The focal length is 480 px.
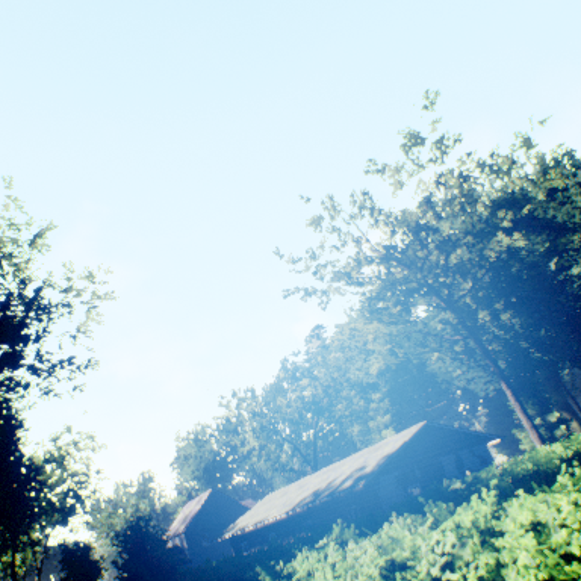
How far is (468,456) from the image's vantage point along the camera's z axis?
2966cm

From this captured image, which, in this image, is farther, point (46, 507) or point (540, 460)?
point (46, 507)

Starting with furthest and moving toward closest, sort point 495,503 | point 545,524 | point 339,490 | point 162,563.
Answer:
point 339,490, point 162,563, point 495,503, point 545,524

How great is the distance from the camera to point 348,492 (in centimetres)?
2679

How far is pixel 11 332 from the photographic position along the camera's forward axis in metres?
23.5

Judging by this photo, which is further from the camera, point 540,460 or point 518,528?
point 540,460

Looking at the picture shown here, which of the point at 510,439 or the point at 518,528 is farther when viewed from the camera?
the point at 510,439

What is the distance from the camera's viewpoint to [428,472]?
27.4 metres

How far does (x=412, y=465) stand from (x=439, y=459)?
7.63ft

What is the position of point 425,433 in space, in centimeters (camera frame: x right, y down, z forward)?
(822, 891, 2895)

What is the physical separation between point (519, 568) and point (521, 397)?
68.3 metres

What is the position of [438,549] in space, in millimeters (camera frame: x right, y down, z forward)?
(1922, 3423, 6059)

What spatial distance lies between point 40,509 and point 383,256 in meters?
51.6

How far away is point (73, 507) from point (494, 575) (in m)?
69.2

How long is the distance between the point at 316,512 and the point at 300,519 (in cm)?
218

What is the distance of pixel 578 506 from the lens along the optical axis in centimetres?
557

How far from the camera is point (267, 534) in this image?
3415 cm

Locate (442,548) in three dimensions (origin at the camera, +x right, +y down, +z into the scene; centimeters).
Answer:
(217, 374, 665)

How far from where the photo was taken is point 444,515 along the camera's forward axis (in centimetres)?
787

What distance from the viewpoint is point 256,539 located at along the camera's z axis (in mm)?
35412

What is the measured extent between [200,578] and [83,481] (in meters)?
54.9

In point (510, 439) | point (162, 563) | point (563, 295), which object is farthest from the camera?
point (510, 439)

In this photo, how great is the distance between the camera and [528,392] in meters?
63.2
